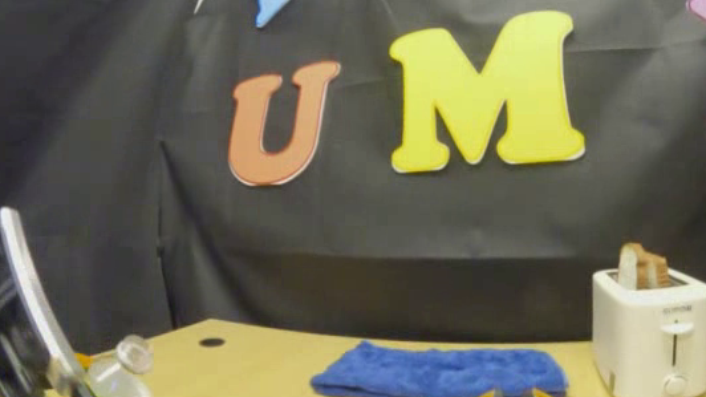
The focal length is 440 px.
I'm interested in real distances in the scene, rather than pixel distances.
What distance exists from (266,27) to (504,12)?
25.78 inches

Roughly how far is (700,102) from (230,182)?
0.989 metres

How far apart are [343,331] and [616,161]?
2.067 ft

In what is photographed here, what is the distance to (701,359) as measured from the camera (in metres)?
0.315

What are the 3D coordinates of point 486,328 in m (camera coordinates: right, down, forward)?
(0.219, 0.259, 0.684)

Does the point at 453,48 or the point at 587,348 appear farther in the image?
the point at 453,48

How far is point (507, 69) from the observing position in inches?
26.93

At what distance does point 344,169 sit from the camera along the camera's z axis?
84.6 centimetres

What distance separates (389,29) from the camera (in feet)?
2.755

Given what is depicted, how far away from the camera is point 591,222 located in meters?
0.580

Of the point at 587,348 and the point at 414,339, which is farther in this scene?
the point at 414,339

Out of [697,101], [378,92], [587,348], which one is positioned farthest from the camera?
[378,92]

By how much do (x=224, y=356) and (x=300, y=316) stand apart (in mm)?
213

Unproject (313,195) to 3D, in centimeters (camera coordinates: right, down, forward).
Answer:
(-8.2, -0.6, 87.7)

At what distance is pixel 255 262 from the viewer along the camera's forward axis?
953mm

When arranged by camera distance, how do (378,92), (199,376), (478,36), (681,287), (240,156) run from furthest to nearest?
(240,156) → (378,92) → (478,36) → (199,376) → (681,287)

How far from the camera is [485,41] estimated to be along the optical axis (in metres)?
0.718

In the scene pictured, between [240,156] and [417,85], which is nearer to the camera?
[417,85]

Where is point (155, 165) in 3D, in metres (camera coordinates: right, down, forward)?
(-0.571, -0.100, 1.110)

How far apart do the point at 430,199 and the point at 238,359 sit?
1.606 ft

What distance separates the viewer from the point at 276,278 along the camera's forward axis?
3.021 feet

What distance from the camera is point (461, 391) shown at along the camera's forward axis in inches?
19.10

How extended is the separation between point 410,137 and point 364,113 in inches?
4.90
